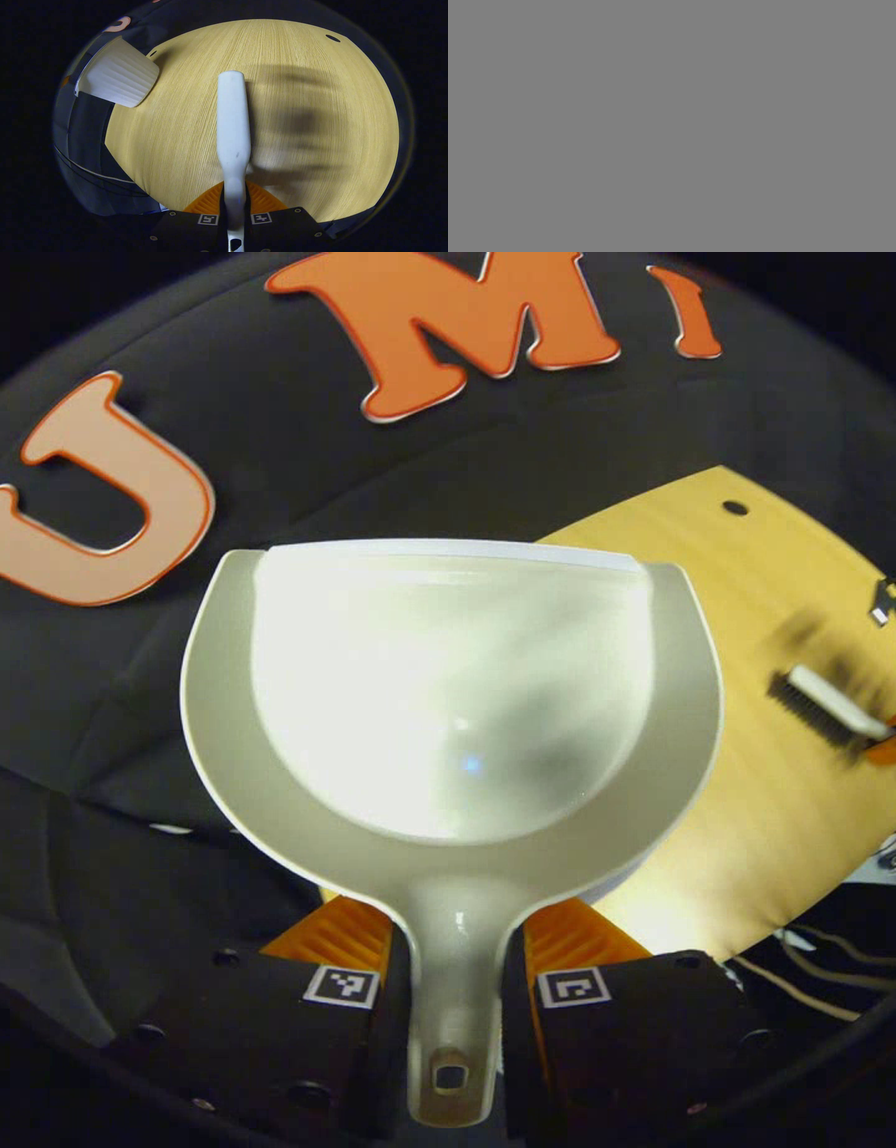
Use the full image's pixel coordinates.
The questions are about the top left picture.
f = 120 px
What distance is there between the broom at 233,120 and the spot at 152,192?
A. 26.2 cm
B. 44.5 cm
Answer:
A.
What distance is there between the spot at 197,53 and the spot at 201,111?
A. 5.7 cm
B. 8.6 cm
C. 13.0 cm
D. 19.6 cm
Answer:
D.
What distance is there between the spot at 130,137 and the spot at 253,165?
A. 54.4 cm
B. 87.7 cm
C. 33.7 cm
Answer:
C.
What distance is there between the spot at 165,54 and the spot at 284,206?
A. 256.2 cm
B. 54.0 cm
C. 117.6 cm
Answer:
B.
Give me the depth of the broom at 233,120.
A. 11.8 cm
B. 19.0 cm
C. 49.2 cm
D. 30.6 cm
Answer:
A.
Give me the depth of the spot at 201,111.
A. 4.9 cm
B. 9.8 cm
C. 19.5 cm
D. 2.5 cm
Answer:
C.
